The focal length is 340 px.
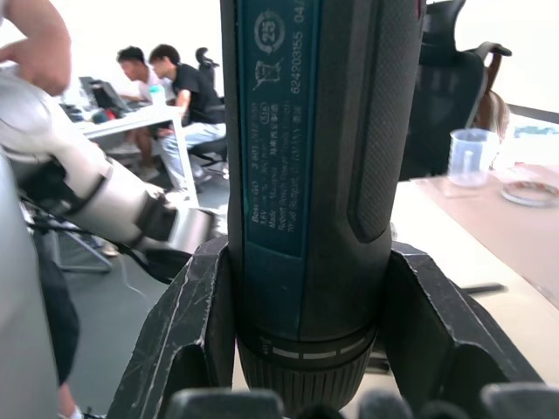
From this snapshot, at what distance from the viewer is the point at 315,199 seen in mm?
61

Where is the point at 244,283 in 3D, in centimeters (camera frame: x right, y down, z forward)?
(-0.8, 1.7, 7.5)

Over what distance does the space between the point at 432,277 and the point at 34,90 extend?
0.301 meters

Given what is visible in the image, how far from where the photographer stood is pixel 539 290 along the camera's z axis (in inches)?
15.74

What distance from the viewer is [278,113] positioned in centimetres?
5.8

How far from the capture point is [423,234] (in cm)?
53.2

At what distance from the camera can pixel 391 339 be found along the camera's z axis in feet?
0.260

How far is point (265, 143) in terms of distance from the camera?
0.060 m

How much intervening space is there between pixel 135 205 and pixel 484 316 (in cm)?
29.8

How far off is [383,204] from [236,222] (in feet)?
0.095

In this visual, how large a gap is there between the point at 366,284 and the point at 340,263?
0.034 ft

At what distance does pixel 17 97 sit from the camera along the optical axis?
24.1 cm

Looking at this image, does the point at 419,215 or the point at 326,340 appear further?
the point at 419,215

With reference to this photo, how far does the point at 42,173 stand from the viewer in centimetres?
25.9

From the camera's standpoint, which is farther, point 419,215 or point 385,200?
point 419,215

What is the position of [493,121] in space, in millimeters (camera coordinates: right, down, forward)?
(616, -246, 994)

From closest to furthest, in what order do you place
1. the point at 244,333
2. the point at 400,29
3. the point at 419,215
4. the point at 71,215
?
1. the point at 400,29
2. the point at 244,333
3. the point at 71,215
4. the point at 419,215

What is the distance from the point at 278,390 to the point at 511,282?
1.435ft

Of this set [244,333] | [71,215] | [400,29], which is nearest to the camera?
[400,29]

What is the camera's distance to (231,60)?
2.34 inches

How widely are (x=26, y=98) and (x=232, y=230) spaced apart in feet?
0.849

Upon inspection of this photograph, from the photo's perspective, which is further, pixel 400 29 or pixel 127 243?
pixel 127 243

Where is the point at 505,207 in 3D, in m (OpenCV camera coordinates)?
(0.381, 0.002, 0.583)
